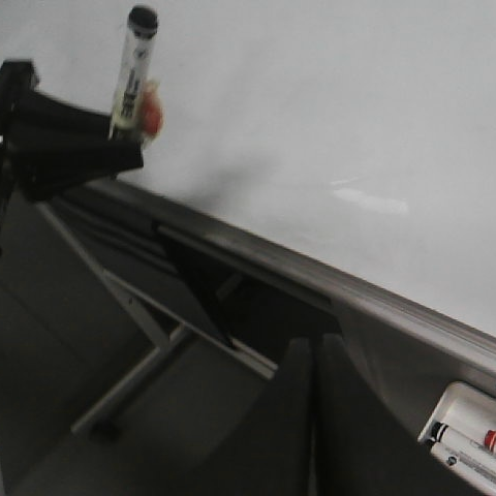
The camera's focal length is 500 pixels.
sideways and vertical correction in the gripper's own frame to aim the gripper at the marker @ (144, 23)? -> 8.5 cm to the left, 8.1 cm up
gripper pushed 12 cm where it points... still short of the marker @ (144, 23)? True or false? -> True
